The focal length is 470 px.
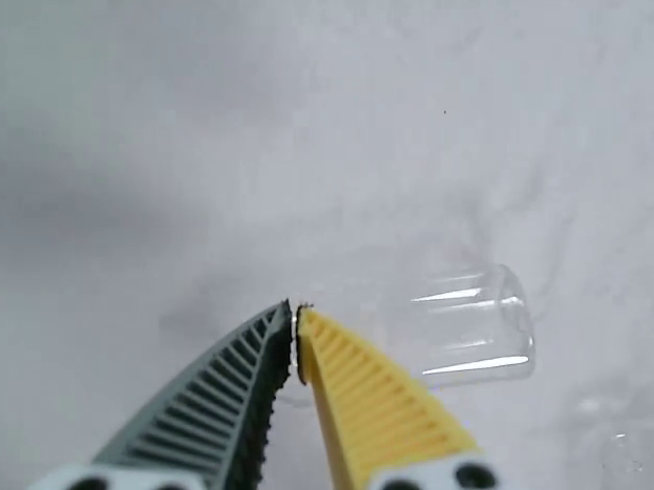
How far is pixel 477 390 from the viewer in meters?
0.20

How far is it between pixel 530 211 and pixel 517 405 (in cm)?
9.4

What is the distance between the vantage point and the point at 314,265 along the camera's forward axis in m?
0.17

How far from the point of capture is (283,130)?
147 mm

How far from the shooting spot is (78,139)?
0.489 ft

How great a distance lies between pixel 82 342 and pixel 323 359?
0.397 ft

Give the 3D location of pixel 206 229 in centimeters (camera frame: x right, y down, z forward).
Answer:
(-4.1, -0.5, 16.3)

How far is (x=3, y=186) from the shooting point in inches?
6.11

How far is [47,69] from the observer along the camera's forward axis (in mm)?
141

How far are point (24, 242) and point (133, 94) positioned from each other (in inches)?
2.65

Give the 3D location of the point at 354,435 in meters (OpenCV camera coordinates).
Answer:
(0.005, 0.036, 0.089)

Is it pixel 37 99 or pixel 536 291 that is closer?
pixel 37 99

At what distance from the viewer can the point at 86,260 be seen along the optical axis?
0.551ft

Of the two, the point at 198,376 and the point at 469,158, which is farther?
the point at 469,158

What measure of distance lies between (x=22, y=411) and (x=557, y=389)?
229 millimetres

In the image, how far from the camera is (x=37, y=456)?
22.1cm

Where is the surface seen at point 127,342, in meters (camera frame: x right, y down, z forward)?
(-0.078, 0.038, 0.186)

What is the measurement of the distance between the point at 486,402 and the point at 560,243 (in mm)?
80

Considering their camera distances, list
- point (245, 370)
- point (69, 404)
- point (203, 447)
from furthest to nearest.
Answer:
point (69, 404), point (245, 370), point (203, 447)

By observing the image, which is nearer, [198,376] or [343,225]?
[198,376]

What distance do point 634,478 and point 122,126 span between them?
10.99 inches

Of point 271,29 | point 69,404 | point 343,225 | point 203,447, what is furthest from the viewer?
point 69,404

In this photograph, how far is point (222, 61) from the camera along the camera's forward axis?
140 mm
